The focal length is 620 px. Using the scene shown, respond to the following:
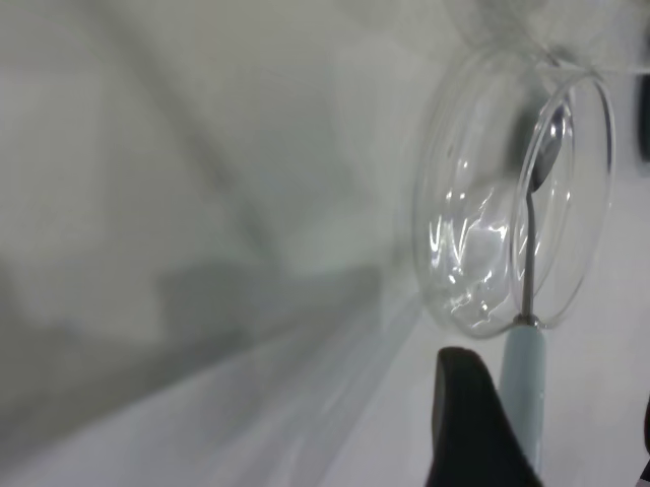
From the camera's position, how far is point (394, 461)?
191 mm

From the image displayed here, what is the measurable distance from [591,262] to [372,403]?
171mm

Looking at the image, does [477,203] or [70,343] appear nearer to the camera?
[70,343]

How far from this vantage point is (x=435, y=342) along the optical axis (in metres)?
0.196

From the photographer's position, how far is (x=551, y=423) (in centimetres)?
30.3

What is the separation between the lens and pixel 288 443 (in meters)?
0.150

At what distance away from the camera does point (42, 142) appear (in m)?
0.092

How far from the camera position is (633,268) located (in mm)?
358

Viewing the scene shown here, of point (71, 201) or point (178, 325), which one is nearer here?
point (71, 201)

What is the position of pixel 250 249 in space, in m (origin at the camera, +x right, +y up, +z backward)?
(-0.017, 0.000, -0.127)

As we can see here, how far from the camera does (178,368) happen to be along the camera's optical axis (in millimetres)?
119

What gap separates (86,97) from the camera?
3.76 inches

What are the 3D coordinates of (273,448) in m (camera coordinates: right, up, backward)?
(-0.014, -0.046, -0.146)

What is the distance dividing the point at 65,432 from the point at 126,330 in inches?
0.75

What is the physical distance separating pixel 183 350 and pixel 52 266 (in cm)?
3.2

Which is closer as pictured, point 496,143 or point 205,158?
point 205,158

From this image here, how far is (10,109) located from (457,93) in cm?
12.1

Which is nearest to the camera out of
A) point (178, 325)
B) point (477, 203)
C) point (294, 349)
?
point (178, 325)

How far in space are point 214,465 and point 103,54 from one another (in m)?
0.084

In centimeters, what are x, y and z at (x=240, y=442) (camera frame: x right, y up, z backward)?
(-2.0, -4.2, -13.7)

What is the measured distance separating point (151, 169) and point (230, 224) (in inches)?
0.82

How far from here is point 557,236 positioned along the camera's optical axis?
25.8 cm

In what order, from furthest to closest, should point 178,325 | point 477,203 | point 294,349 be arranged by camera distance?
point 477,203
point 294,349
point 178,325
